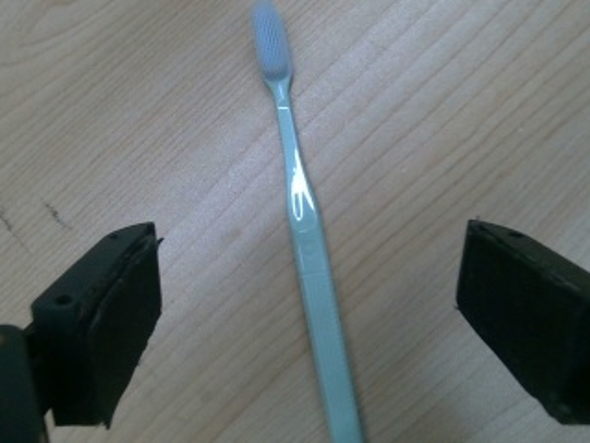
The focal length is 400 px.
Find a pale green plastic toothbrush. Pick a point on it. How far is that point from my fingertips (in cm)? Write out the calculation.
Where the fingertips would meet: at (301, 248), depth ≈ 11.4 cm
Pale green plastic toothbrush: at (308, 240), depth ≈ 15.8 cm
Ahead = object depth − fingertip depth = 15.8 − 11.4 = 4.4 cm
Right of the fingertips ≈ 0.7 cm
Down from the fingertips ≈ 0.0 cm
Distance = √(ahead² + right² + down²) = √(4.4² + 0.7² + 0.0²) = 4.5 cm
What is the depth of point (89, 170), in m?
0.173
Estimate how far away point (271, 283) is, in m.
0.164
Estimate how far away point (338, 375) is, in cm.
15.8
